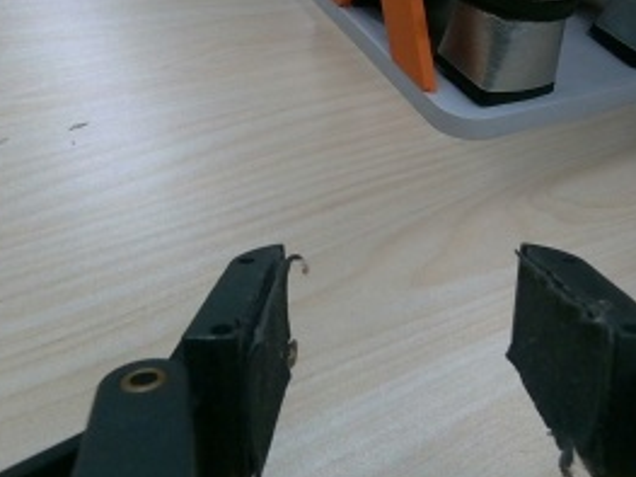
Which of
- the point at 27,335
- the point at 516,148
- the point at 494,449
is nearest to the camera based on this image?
the point at 494,449

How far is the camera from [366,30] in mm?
314

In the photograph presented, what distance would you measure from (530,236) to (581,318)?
15.1 cm

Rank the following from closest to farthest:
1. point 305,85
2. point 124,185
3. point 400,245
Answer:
point 400,245, point 124,185, point 305,85

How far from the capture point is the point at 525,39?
0.241 metres

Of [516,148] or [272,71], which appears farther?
[272,71]

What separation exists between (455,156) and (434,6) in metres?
0.084

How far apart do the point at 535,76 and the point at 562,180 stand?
0.056 metres

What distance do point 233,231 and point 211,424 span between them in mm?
145

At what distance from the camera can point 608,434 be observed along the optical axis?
2.73 inches

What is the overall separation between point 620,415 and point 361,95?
242 millimetres

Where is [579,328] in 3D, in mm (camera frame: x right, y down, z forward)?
(39, 13, 75)

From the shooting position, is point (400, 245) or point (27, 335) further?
point (400, 245)

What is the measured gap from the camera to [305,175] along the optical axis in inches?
9.47

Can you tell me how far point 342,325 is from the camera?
0.185 m

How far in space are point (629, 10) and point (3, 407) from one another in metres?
0.353

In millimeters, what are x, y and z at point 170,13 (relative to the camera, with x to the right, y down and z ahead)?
(-94, -145, 348)

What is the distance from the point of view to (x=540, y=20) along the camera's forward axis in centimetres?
23.4

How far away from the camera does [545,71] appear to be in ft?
0.842

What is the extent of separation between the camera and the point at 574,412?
77 mm

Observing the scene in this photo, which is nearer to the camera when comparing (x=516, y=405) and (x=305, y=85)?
(x=516, y=405)

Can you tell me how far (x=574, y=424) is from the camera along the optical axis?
7.7 centimetres

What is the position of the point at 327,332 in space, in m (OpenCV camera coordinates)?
(0.004, 0.033, 0.183)
